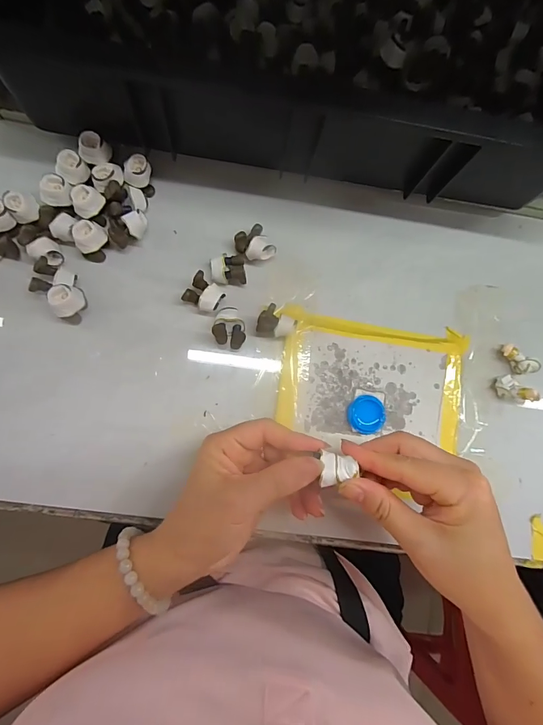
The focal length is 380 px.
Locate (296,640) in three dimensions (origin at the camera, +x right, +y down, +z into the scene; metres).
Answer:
(0.016, 0.177, 0.242)

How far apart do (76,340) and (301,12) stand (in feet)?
1.03

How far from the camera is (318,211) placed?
32.5 cm

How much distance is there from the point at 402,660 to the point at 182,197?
1.518ft

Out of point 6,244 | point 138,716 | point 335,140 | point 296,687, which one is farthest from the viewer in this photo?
point 335,140

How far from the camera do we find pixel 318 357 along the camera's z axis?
0.997 feet

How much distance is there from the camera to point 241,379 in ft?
0.97

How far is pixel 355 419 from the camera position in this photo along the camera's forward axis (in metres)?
0.29

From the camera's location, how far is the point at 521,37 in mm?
305

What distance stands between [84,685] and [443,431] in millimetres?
290

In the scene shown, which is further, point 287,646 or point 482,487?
point 287,646

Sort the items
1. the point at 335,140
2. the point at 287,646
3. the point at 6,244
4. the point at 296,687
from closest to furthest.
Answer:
the point at 296,687, the point at 287,646, the point at 6,244, the point at 335,140

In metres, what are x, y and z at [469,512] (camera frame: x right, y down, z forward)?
(0.107, 0.081, 0.205)

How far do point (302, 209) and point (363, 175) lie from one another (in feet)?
0.18

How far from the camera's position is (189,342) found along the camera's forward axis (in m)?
0.29

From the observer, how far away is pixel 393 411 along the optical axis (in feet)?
1.00

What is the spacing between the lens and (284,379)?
0.30m

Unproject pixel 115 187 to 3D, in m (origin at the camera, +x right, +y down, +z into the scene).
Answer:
(-0.115, -0.129, 0.280)

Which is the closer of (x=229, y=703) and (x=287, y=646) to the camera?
(x=229, y=703)

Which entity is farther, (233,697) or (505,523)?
(505,523)

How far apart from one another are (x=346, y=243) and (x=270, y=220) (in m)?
0.07

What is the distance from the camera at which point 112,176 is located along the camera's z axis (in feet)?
0.91

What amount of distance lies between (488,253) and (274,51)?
24.3cm
